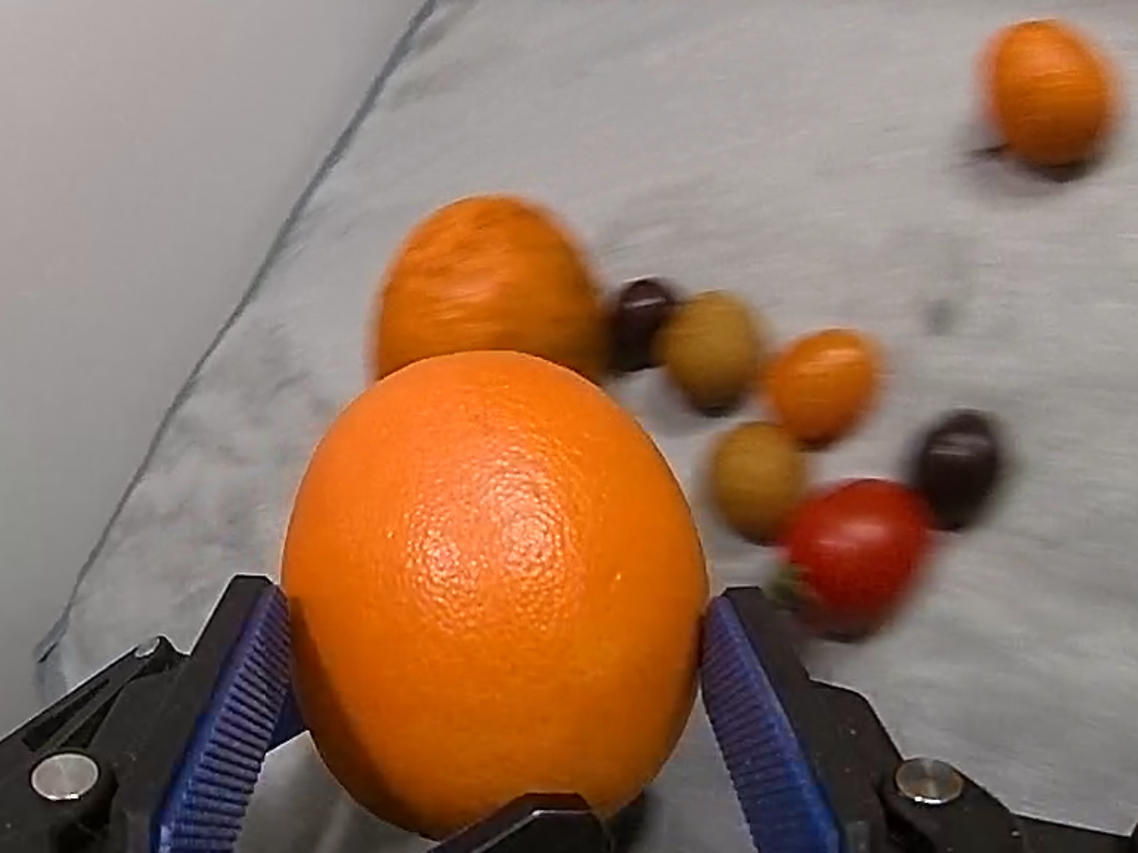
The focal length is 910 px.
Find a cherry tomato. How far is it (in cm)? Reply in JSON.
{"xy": [856, 539], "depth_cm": 16.5}
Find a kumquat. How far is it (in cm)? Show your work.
Location: (827, 384)
Edge pixels: (783, 435), (860, 333)
Size in pixels = √((860 - 783)² + (435 - 333)²) = 128 px
Real size ≈ 3.0 cm
Distance from the camera = focal length · real size / size in pixels = 910 · 3.0 / 128 = 21.3 cm
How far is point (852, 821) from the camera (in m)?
0.068
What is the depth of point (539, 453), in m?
0.120
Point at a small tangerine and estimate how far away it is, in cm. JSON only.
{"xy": [1048, 89], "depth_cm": 18.0}
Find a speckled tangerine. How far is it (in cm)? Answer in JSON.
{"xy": [480, 295], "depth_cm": 21.4}
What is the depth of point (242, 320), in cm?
38.2
